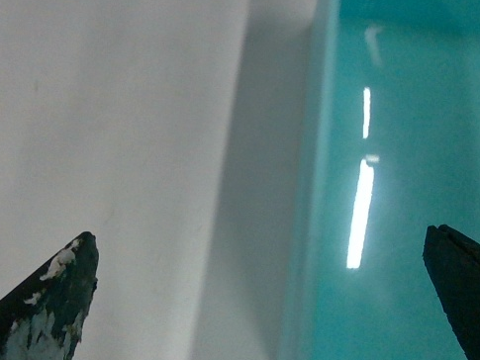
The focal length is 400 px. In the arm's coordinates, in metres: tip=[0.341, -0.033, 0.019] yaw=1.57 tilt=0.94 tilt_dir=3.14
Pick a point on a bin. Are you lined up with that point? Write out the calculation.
Bin: pixel (420, 106)
Where the gripper would land if lowered vertically: (249, 285)
Gap right in the image ~ 0.102 m
Gap up in the image ~ 0.095 m
Image right, in the arm's axes = (cos(yaw), sin(yaw)) = (cos(1.57), sin(1.57)) = (0.001, 1.000)
Image up, in the arm's axes = (-sin(yaw), cos(yaw)) = (-1.000, 0.001)
Move = gap right * image right + gap up * image up = 0.102 * (0.001, 1.000) + 0.095 * (-1.000, 0.001) = (-0.095, 0.102) m
Target = tip + move = (0.341, -0.033) + (-0.095, 0.102) = (0.246, 0.069) m
Length of the move = sqrt((-0.095)**2 + 0.102**2) = 0.139 m
Lined up (within 0.02 m)? 0.139 >= 0.02, so no
